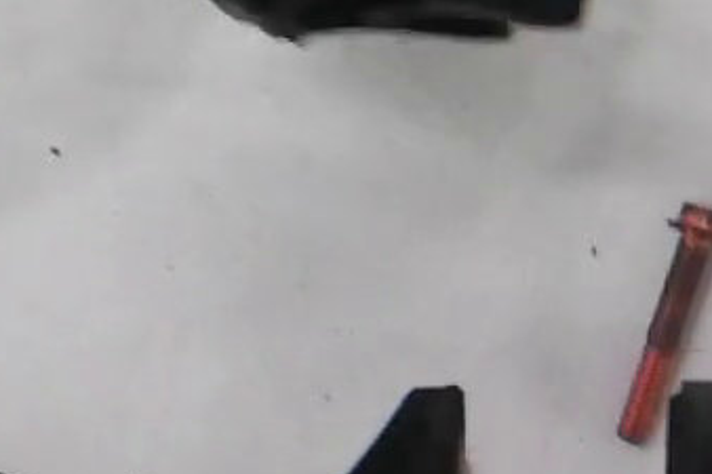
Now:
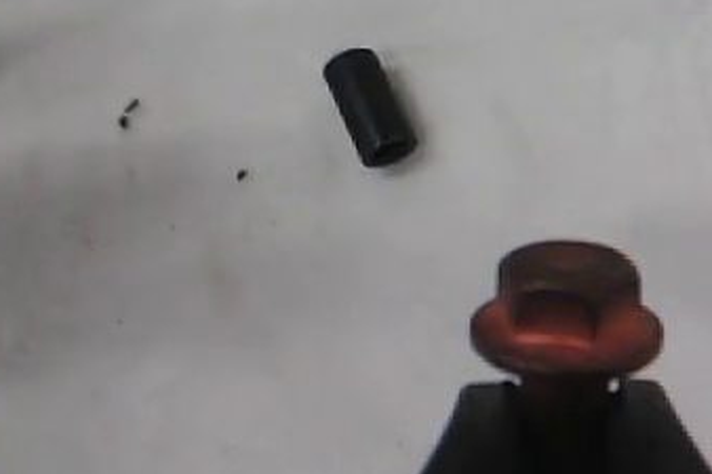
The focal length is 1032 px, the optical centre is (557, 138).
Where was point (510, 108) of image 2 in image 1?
out of view
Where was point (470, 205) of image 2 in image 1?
out of view
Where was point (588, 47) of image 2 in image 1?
out of view
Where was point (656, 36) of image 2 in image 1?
out of view
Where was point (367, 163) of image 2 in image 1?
out of view
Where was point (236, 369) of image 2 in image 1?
[616, 7]
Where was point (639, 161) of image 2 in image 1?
out of view
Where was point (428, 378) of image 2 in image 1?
out of view
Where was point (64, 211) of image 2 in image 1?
out of view
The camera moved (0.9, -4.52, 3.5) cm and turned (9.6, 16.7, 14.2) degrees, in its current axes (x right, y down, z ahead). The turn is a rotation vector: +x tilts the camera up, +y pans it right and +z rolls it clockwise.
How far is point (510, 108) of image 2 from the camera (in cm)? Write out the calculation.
Same point in image 1: out of view, so can't triangulate
Depth ≈ 31.8 cm
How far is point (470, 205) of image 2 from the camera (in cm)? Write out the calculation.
Same point in image 1: out of view, so can't triangulate
Depth ≈ 31.0 cm
